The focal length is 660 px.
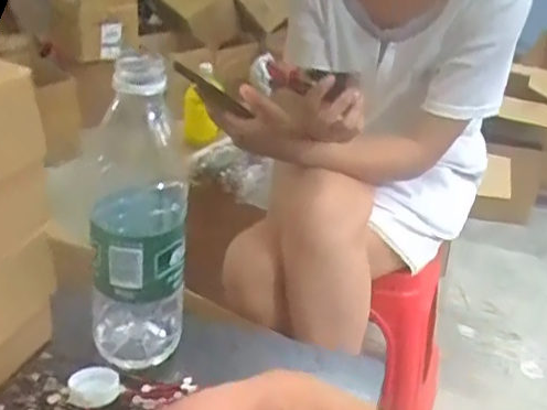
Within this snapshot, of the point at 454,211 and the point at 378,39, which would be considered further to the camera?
the point at 454,211

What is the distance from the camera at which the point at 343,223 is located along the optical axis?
0.93 metres

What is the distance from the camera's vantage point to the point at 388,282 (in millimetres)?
1090

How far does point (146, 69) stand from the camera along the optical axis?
40.8 centimetres

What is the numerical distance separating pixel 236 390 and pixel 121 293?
0.885ft

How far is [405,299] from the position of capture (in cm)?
111.8

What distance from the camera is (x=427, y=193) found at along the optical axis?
1.04m

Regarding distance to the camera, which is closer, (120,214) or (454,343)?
(120,214)

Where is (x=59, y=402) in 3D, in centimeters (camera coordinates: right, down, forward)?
(-14.2, 13.1, 44.7)

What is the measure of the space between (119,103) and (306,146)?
512mm

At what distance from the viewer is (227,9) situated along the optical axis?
108.59 inches

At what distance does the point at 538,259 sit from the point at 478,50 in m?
1.05

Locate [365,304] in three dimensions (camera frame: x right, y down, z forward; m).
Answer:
(0.140, 0.152, 1.004)

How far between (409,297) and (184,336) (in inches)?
27.16

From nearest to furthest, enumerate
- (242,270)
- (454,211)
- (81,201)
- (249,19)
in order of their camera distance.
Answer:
1. (81,201)
2. (242,270)
3. (454,211)
4. (249,19)

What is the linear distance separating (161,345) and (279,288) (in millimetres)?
485

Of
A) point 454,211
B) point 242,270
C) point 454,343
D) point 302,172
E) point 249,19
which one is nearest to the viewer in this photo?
point 302,172

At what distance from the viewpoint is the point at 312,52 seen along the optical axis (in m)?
1.08

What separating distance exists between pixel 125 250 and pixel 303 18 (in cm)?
69.2

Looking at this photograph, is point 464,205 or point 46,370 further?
point 464,205

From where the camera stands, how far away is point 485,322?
1.60m

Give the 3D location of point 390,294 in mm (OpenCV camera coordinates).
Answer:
(196, 150, 1103)

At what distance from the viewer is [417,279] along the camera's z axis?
1113 millimetres
